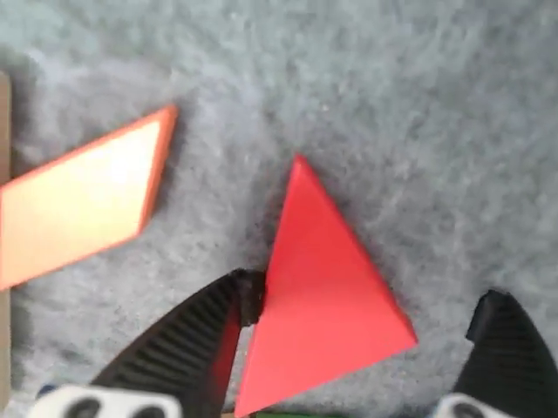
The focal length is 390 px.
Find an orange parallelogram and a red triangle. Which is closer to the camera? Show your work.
Orange parallelogram: pixel (85, 202), depth ~ 9.7 cm
Red triangle: pixel (332, 320), depth ~ 11.7 cm
Depths: 9.7 < 11.7
Closer: orange parallelogram
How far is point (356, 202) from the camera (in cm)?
10.2
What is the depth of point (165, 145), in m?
0.094
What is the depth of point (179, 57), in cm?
8.7
